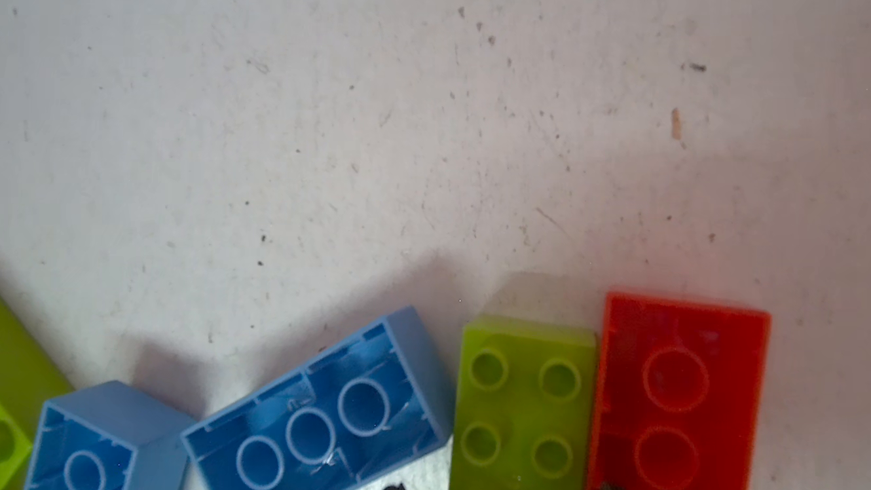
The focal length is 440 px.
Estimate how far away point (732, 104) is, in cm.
11.0
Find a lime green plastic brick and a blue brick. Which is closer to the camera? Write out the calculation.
Lime green plastic brick: at (528, 366), depth ≈ 10.3 cm
Blue brick: at (109, 453), depth ≈ 12.3 cm
Depths: 10.3 < 12.3
Answer: lime green plastic brick
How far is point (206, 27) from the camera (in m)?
0.134
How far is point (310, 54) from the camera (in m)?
0.129
